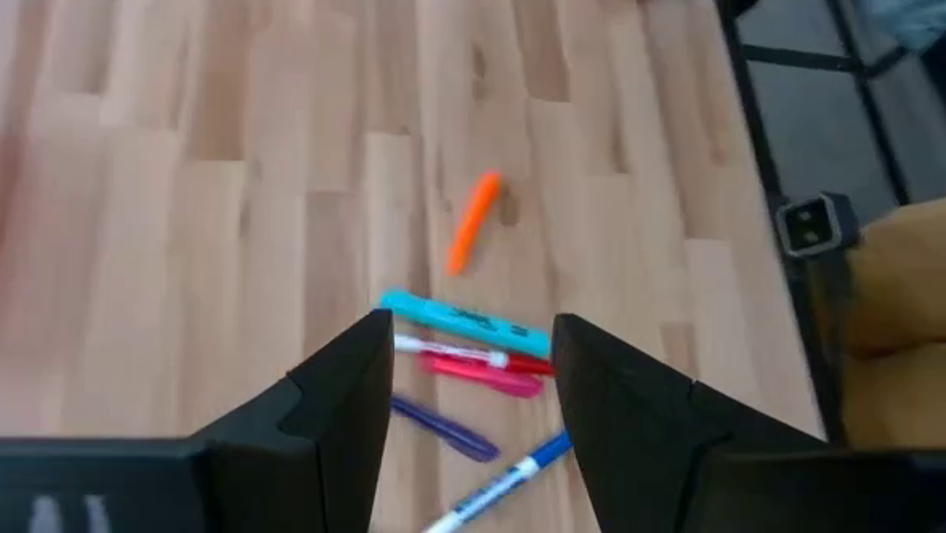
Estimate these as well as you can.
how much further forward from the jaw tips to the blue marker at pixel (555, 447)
about 18.7 cm
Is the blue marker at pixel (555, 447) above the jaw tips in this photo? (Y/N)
N
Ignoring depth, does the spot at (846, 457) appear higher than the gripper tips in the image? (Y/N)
N
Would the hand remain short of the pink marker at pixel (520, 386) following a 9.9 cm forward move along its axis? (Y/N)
Y
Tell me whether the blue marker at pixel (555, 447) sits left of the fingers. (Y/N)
N
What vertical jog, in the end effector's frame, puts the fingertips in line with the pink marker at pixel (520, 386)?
15.4 cm down
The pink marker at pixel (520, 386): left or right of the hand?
right
